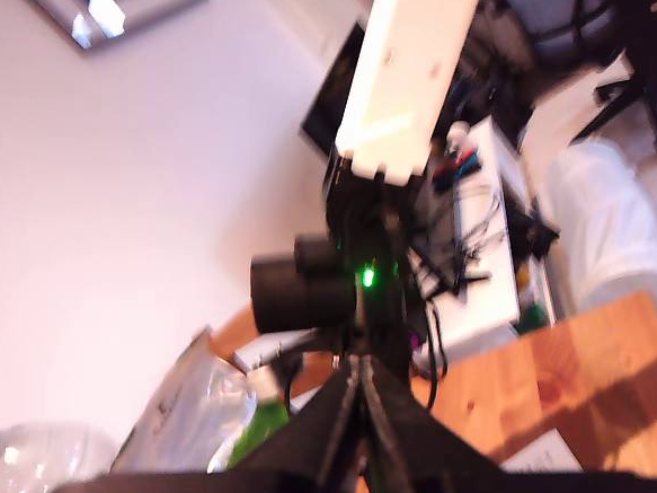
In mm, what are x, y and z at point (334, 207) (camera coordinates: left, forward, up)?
(-4, 339, 26)

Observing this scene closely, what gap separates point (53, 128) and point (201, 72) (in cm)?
50.3

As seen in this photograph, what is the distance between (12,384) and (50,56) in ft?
2.48

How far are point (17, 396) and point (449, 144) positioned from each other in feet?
4.99

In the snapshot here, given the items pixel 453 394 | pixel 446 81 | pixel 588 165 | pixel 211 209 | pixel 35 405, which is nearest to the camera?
pixel 446 81

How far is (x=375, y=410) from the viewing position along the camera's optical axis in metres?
0.10

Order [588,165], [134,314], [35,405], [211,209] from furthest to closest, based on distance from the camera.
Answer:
[588,165]
[211,209]
[134,314]
[35,405]

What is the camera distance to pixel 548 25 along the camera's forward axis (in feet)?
5.66

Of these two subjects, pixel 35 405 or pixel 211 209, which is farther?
pixel 211 209

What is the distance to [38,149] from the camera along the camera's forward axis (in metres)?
1.11

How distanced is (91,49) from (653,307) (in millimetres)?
1334

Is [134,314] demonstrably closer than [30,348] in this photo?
No

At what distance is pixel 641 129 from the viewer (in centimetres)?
189.7

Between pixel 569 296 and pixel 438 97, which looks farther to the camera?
pixel 569 296

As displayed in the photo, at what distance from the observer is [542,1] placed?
1.66 metres

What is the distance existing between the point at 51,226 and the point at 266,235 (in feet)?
1.72

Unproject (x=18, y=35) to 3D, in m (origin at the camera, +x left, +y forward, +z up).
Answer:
(0.699, 1.186, 0.475)

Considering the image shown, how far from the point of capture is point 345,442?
3.86 inches

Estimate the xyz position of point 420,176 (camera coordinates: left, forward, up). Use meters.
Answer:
(-0.060, 0.332, 0.046)

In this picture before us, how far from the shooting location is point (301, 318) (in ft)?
1.22

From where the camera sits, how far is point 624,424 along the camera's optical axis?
1.445ft

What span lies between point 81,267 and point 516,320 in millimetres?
937

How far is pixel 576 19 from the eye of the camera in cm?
163.3
